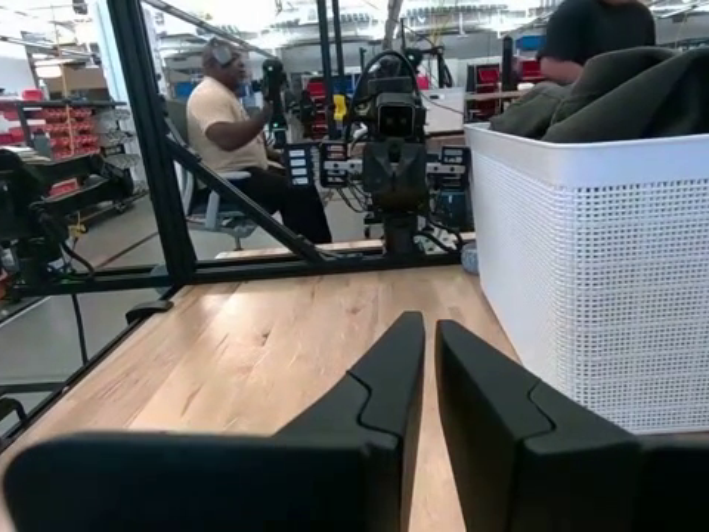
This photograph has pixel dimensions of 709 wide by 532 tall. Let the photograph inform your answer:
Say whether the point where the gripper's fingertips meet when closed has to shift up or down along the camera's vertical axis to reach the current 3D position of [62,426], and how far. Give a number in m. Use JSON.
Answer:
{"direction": "down", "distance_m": 0.125}

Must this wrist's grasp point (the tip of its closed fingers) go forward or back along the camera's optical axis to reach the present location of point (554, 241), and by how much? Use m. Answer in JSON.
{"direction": "forward", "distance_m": 0.202}

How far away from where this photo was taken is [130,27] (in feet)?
2.167

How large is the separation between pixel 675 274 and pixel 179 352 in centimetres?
49.4

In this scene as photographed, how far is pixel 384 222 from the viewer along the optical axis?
759 mm

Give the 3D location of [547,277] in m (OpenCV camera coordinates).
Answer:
(0.140, 0.008, 0.340)

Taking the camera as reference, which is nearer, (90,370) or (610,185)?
(610,185)

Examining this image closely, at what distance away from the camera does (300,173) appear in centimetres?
223.4

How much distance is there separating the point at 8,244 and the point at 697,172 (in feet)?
2.860

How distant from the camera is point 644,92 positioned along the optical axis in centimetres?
31.1

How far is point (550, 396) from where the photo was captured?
0.221 ft

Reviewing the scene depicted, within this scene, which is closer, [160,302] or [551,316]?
[551,316]

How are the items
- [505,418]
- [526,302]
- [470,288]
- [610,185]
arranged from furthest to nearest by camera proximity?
1. [470,288]
2. [526,302]
3. [610,185]
4. [505,418]

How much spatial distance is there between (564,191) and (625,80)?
11.5cm

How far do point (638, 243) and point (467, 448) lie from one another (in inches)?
10.39

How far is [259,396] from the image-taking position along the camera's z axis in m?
0.453

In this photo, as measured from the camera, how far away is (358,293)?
26.88 inches

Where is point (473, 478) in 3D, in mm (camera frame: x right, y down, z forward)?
(21, 37, 83)

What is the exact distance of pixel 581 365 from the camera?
32.5 cm

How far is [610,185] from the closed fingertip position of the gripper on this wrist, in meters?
0.229

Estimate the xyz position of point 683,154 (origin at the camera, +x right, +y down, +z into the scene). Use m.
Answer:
(0.193, -0.066, 0.270)

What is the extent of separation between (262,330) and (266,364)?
0.089 meters

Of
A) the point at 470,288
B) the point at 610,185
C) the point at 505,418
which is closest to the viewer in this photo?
the point at 505,418

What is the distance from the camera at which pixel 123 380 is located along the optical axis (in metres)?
0.511

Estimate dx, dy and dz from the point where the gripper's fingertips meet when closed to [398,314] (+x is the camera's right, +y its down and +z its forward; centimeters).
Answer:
(3.9, 4.1, 49.3)

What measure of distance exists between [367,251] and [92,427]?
19.20 inches

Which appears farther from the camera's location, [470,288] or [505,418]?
[470,288]
